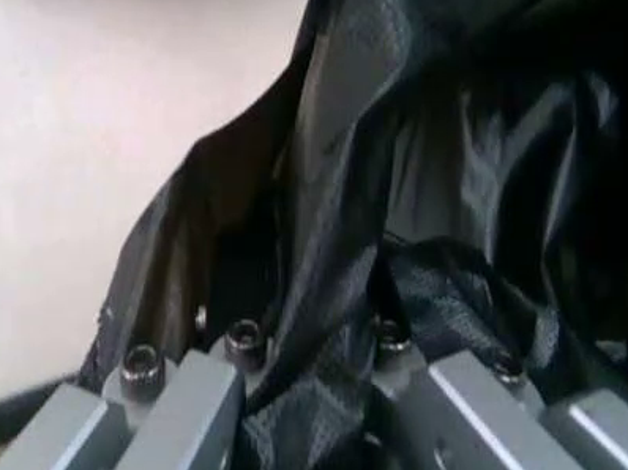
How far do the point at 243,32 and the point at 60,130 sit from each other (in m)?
0.165

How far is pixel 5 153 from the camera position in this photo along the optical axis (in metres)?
0.380

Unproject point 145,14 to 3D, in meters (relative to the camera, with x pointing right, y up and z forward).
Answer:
(-0.130, 0.128, 0.380)

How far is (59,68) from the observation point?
0.368 meters

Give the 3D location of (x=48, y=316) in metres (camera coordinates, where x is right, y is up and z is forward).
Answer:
(-0.264, -0.061, 0.479)

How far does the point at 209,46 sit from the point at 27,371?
321mm

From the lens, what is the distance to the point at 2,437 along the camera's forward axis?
52.6 centimetres

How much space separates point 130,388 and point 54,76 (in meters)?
0.349

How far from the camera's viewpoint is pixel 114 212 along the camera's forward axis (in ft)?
1.499

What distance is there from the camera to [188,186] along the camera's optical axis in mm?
115

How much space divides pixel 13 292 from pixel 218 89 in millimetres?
241

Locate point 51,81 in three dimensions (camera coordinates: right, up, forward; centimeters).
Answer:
(-20.3, 8.9, 36.9)

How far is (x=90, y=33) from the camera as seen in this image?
36.6 cm

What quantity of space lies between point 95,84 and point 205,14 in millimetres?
99

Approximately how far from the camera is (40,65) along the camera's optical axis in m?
0.359

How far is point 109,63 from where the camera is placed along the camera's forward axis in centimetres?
38.5

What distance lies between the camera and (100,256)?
0.475 metres
